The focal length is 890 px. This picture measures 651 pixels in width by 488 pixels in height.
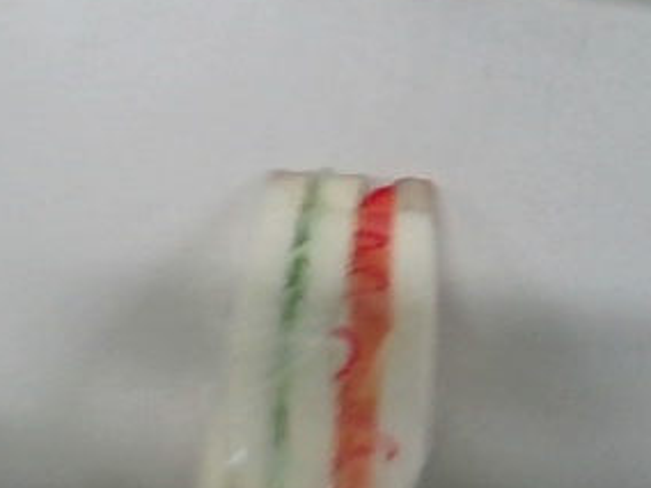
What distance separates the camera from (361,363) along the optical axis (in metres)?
0.226

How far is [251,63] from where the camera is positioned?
25.9 cm

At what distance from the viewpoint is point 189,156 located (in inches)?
10.31

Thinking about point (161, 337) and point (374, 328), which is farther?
point (161, 337)

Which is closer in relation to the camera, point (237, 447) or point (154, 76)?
point (237, 447)

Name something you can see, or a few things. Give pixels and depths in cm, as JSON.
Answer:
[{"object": "sandwich", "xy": [317, 463], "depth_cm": 22.2}]

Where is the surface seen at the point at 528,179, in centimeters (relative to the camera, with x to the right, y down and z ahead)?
(5.9, -1.8, 26.8)

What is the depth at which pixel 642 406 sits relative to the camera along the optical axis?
10.96 inches

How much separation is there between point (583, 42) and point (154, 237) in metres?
0.136

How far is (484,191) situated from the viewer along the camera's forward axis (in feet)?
0.878

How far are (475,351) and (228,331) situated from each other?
0.249 feet

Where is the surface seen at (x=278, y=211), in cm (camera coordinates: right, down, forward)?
(-1.3, -0.9, 25.0)

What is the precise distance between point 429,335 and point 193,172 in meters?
0.084

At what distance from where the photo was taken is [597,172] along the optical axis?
0.881ft

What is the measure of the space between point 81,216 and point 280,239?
6.4cm

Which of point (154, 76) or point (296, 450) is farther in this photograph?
point (154, 76)

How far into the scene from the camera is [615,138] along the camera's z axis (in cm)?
26.8

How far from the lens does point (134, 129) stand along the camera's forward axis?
26.0cm
